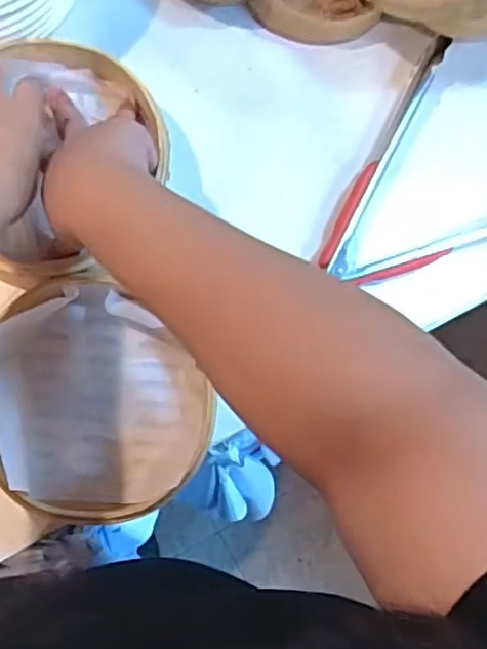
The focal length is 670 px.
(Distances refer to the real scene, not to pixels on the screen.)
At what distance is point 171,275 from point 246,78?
0.315 meters

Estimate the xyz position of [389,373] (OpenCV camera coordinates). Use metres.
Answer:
(0.066, 0.026, 0.333)

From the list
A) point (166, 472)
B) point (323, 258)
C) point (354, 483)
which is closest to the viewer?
point (354, 483)

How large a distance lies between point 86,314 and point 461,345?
4.400ft

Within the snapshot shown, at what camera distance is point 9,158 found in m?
0.452

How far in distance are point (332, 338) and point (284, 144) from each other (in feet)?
1.148

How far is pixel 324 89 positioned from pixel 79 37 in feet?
0.736

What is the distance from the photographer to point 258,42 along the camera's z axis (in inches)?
25.44

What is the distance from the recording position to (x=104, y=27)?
0.626m

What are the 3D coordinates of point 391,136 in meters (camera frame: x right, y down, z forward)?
(0.122, -0.160, 0.648)

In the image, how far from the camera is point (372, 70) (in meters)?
0.650

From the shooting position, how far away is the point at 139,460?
521mm

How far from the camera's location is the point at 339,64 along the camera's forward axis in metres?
0.641

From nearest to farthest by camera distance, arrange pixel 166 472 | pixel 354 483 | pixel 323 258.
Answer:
pixel 354 483 < pixel 166 472 < pixel 323 258

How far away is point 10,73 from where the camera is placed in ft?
1.710

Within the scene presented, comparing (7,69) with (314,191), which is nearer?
(7,69)

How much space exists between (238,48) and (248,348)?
0.372m

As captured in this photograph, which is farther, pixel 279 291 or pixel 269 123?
pixel 269 123

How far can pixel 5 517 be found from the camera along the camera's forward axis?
558 mm

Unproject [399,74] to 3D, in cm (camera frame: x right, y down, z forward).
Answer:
(13.1, -21.8, 66.7)

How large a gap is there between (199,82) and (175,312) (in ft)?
1.070

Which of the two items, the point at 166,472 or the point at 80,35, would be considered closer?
the point at 166,472

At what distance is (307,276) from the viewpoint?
1.235ft
